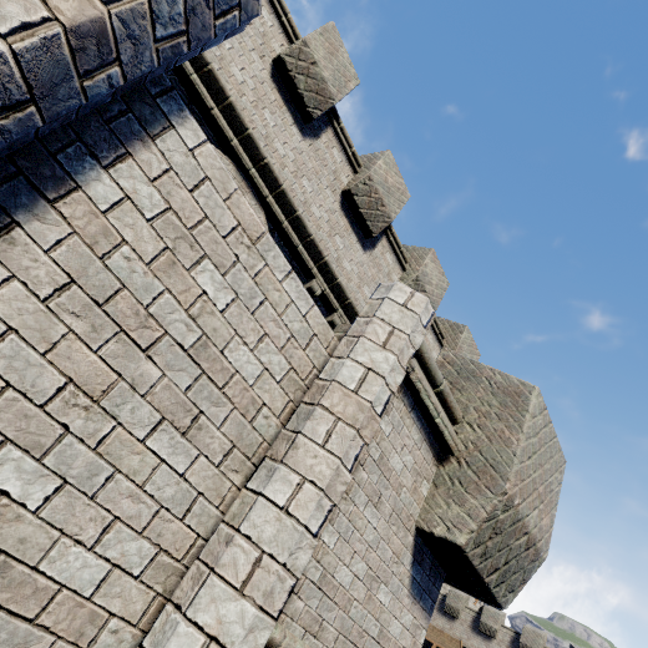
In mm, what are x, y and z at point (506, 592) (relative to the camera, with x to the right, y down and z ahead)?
(1745, 2586, 4037)

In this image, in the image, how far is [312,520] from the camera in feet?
8.54

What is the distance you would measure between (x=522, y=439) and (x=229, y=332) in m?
2.94

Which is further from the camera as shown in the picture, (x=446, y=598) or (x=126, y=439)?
(x=446, y=598)

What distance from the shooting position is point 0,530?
1.83 meters

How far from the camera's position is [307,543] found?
2.57 meters

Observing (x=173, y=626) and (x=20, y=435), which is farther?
(x=173, y=626)

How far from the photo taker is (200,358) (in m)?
2.61

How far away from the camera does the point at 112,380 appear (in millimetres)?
2205

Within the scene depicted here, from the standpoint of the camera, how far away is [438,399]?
4127 mm

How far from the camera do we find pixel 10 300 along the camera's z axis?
1857mm

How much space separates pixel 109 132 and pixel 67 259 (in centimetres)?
79

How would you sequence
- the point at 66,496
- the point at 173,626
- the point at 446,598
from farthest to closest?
the point at 446,598 → the point at 173,626 → the point at 66,496

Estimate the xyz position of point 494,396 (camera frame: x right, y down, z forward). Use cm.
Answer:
(179, 77, 438)

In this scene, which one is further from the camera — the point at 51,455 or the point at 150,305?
the point at 150,305

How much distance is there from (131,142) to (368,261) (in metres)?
8.09

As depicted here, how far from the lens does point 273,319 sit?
307 centimetres

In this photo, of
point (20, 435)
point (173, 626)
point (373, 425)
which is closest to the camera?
point (20, 435)

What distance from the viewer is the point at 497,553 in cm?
378

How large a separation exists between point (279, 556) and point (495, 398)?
290 cm

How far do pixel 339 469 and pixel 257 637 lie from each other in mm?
1051

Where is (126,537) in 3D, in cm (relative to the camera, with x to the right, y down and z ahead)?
(-115, 123, 226)

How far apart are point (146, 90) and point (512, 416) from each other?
4.16 metres
